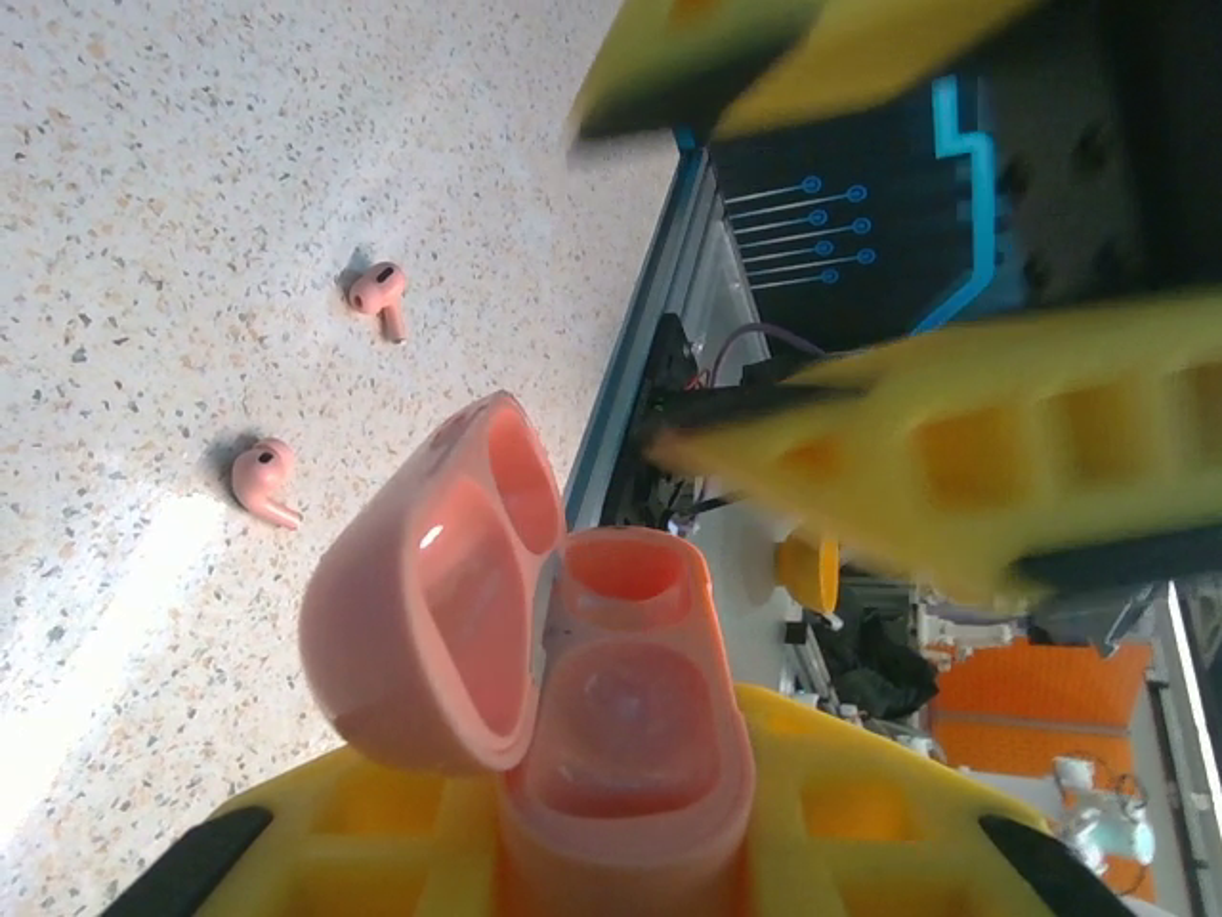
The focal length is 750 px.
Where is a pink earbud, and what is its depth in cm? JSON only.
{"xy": [260, 472], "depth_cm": 22.6}
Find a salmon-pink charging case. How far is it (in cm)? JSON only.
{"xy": [482, 639], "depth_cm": 6.5}
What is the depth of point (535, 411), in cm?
39.7
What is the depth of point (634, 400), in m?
0.518
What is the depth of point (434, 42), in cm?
33.2
